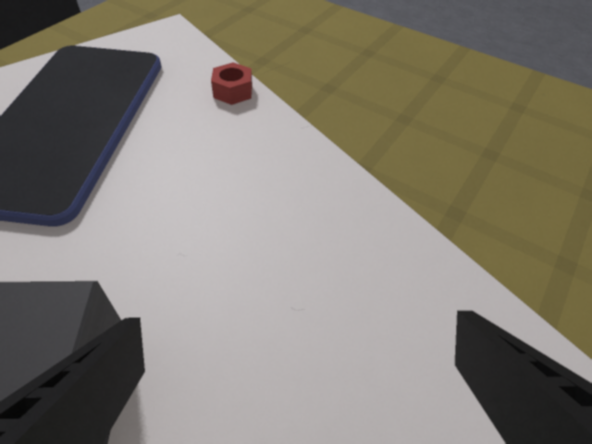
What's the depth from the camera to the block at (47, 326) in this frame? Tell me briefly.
I'd estimate 141 mm.
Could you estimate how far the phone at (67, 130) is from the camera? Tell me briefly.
Estimated at 259 mm.
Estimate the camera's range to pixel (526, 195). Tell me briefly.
Depth: 251 mm.
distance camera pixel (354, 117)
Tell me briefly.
I'd estimate 291 mm.
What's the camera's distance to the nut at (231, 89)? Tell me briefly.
About 283 mm from the camera.
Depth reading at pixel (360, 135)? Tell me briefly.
280 mm or so.
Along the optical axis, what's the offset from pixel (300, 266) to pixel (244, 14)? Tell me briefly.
It's 161 mm farther away.
